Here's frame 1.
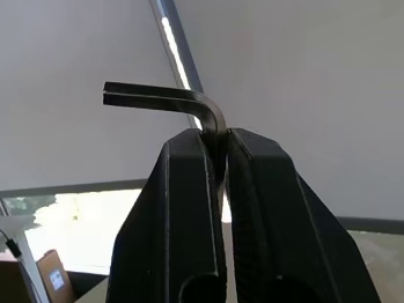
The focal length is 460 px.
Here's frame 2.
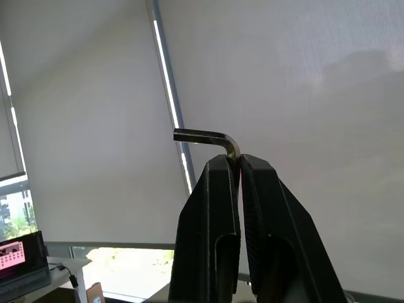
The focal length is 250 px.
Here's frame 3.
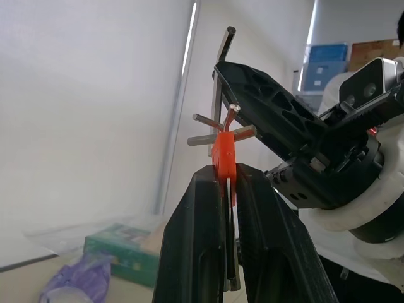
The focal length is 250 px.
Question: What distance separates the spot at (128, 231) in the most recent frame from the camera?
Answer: 24.6in

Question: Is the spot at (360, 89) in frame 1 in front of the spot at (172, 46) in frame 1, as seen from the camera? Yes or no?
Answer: yes

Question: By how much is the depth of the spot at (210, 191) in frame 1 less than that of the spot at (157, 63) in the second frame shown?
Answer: 28.4in

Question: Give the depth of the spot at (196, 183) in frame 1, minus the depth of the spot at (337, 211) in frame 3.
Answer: -2.0in

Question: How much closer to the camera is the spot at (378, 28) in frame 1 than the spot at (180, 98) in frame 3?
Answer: 14.2in

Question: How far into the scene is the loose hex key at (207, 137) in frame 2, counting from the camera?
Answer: 4.2in

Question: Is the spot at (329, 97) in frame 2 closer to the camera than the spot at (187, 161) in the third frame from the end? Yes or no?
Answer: no

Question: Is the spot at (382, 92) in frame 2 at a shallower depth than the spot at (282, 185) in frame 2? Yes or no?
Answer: no

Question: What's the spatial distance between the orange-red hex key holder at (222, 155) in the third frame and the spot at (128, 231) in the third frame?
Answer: 23.5in

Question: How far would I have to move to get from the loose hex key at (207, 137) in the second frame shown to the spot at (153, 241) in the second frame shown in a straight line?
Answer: 34.8in

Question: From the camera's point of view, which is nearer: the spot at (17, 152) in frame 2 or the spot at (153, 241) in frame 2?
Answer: the spot at (153, 241) in frame 2

